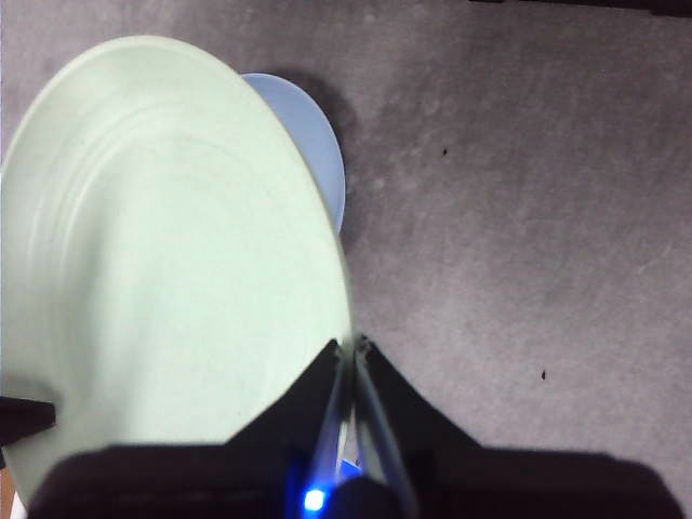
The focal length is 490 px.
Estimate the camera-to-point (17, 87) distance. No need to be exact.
~60 centimeters

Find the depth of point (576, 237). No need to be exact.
~31 centimeters

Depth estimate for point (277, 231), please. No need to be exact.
~15 centimeters

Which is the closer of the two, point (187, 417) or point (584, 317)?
Point (187, 417)

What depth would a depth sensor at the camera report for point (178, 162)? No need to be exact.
~16 centimeters

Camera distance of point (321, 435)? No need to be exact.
~9 centimeters

